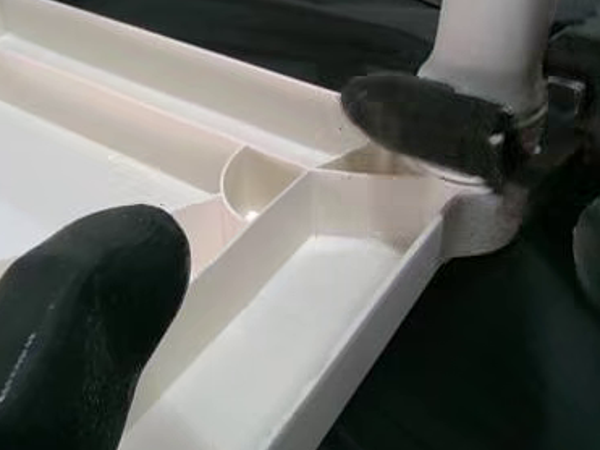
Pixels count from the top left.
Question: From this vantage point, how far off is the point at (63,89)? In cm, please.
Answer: Looks like 29.1 cm.

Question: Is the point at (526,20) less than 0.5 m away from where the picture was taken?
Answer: Yes.

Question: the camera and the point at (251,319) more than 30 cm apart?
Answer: No.

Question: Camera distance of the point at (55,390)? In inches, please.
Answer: Close to 2.5 in.

